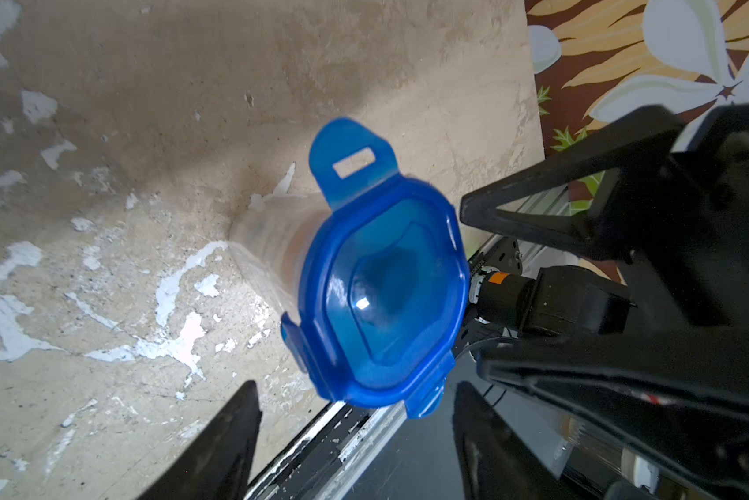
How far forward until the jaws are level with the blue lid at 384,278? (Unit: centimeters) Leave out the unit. 3.1
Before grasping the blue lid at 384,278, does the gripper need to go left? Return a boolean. False
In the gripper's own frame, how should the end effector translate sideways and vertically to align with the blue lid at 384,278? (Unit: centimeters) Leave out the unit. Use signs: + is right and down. 1.0, -2.3
